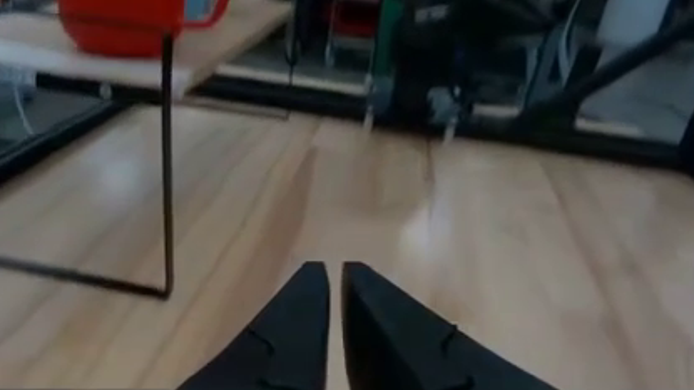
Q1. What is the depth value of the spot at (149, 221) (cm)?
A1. From the lens, the spot at (149, 221) is about 45.3 centimeters away.

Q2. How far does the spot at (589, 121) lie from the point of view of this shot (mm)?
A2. Relative to the camera, the spot at (589, 121) sits at a depth of 843 millimeters.

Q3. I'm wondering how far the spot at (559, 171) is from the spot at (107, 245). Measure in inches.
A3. The spot at (107, 245) and the spot at (559, 171) are 21.1 inches apart.

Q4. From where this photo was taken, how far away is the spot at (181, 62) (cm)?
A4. The camera is separated from the spot at (181, 62) by 35.5 centimeters.

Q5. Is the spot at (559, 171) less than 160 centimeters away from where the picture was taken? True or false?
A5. True.

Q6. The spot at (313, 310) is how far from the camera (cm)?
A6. The camera is separated from the spot at (313, 310) by 8.1 centimeters.

